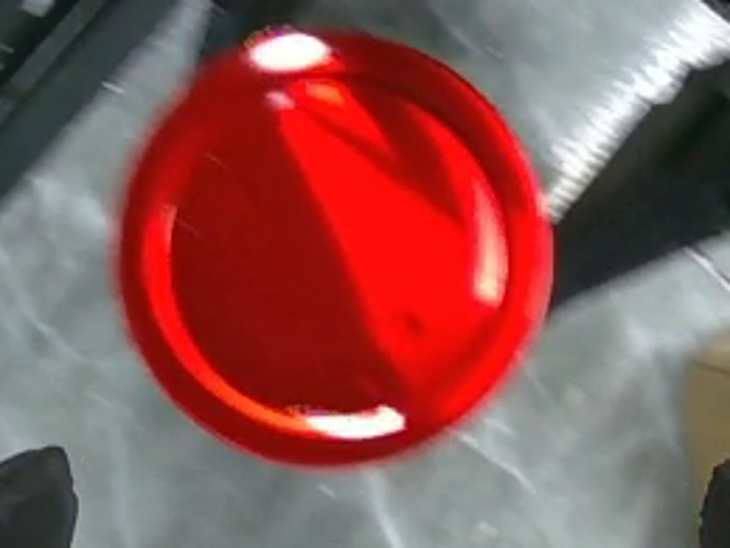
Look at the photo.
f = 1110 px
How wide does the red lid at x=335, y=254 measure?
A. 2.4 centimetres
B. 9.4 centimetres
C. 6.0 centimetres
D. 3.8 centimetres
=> C
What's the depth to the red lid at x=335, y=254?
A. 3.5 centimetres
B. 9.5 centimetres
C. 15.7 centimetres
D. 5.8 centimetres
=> C
